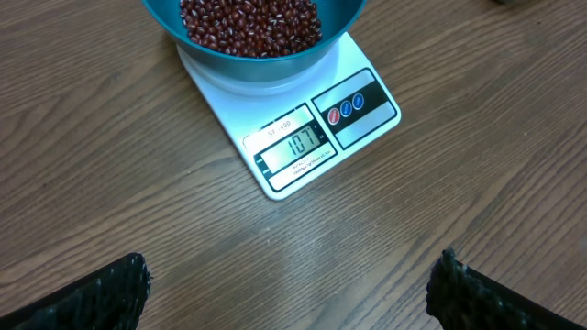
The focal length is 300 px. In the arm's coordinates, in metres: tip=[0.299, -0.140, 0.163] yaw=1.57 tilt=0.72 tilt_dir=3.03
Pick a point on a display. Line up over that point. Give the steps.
Display: pixel (300, 142)
Where the gripper would land: (274, 253)
Error right in the image ≈ 0.019 m
Error up in the image ≈ 0.096 m
Image right, in the arm's axes = (cos(yaw), sin(yaw)) = (cos(1.57), sin(1.57)) = (0.001, 1.000)
Image up, in the arm's axes = (-sin(yaw), cos(yaw)) = (-1.000, 0.001)
Move = error right × image right + error up × image up = 0.019 × (0.001, 1.000) + 0.096 × (-1.000, 0.001) = (-0.096, 0.019) m
New position = tip + move = (0.299, -0.140) + (-0.096, 0.019) = (0.203, -0.121) m
Length of the move = √((-0.096)² + 0.019²) = 0.098 m
Lined up before the move (within 0.02 m)? 0.098 ≥ 0.02, so no
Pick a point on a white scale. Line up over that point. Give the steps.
White scale: pixel (300, 120)
Where the gripper would land: (274, 253)
Error right in the image ≈ 0.019 m
Error up in the image ≈ 0.116 m
Image right, in the arm's axes = (cos(yaw), sin(yaw)) = (cos(1.57), sin(1.57)) = (0.001, 1.000)
Image up, in the arm's axes = (-sin(yaw), cos(yaw)) = (-1.000, 0.001)
Move = error right × image right + error up × image up = 0.019 × (0.001, 1.000) + 0.116 × (-1.000, 0.001) = (-0.116, 0.019) m
New position = tip + move = (0.299, -0.140) + (-0.116, 0.019) = (0.183, -0.121) m
Length of the move = √((-0.116)² + 0.019²) = 0.118 m
Lined up before the move (within 0.02 m)? 0.118 ≥ 0.02, so no
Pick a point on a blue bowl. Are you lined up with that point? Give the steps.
Blue bowl: pixel (258, 70)
Where the gripper would land: (274, 253)
Error right in the image ≈ -0.018 m
Error up in the image ≈ 0.125 m
Image right, in the arm's axes = (cos(yaw), sin(yaw)) = (cos(1.57), sin(1.57)) = (0.001, 1.000)
Image up, in the arm's axes = (-sin(yaw), cos(yaw)) = (-1.000, 0.001)
Move = error right × image right + error up × image up = -0.018 × (0.001, 1.000) + 0.125 × (-1.000, 0.001) = (-0.125, -0.018) m
New position = tip + move = (0.299, -0.140) + (-0.125, -0.018) = (0.174, -0.158) m
Length of the move = √((-0.125)² + (-0.018)²) = 0.126 m
Lined up (within 0.02 m)? 0.126 ≥ 0.02, so no
